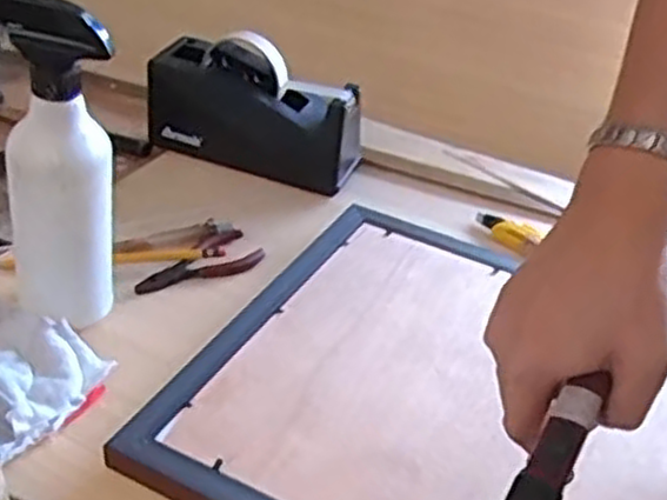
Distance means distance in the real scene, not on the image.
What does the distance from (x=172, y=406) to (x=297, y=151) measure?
339mm

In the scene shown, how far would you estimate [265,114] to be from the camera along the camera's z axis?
0.814 meters

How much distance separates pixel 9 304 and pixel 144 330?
0.098 meters

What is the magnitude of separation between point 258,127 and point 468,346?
321mm

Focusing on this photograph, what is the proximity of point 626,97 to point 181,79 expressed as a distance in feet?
1.665

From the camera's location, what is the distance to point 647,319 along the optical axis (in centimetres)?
38.5

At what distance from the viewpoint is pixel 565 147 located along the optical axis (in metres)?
1.413

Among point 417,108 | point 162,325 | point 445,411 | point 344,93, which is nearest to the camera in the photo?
point 445,411

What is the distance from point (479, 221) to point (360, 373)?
271 millimetres

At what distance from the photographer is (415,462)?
0.528 m

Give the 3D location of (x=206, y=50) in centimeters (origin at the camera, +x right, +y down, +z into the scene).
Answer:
(-12.1, -19.0, 83.0)

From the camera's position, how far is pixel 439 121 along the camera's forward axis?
1.477 m

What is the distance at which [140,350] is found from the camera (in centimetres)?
61.8

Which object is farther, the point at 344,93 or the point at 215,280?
the point at 344,93

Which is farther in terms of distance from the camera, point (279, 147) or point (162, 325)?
point (279, 147)

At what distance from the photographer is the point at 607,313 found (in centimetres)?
38.5

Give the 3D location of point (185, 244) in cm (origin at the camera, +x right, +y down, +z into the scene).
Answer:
(-12.5, -0.4, 72.4)

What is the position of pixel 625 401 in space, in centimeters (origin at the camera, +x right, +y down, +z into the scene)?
(13.7, 7.1, 40.0)

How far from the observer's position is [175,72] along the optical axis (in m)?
0.824

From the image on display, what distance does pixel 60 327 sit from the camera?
0.607m

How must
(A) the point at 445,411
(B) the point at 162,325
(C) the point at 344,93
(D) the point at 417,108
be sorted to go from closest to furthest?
(A) the point at 445,411, (B) the point at 162,325, (C) the point at 344,93, (D) the point at 417,108

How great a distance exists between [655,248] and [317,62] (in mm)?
1224

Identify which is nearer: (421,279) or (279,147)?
(421,279)
